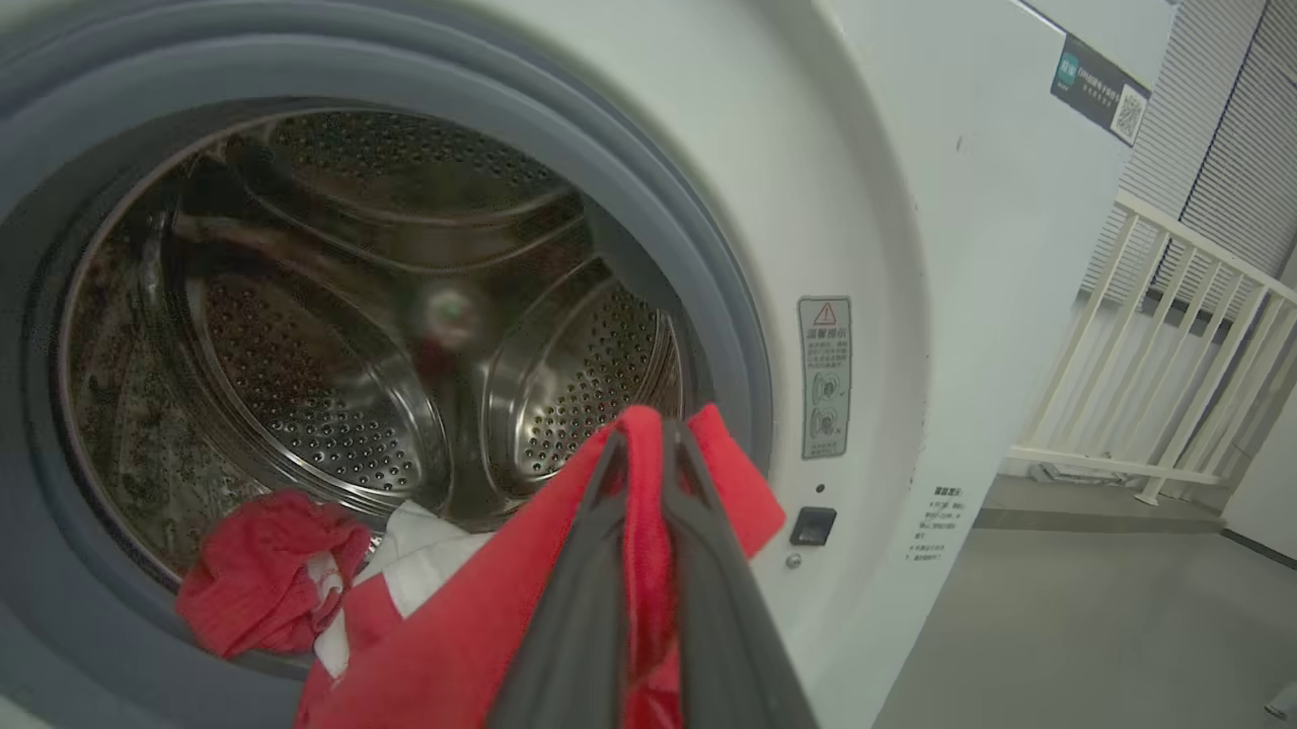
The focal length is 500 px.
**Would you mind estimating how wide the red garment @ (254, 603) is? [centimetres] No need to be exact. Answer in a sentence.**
The real width of the red garment @ (254, 603) is roughly 9 centimetres.

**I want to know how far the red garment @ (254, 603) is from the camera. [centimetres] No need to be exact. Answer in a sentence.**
Relative to the camera, the red garment @ (254, 603) sits at a depth of 27 centimetres.

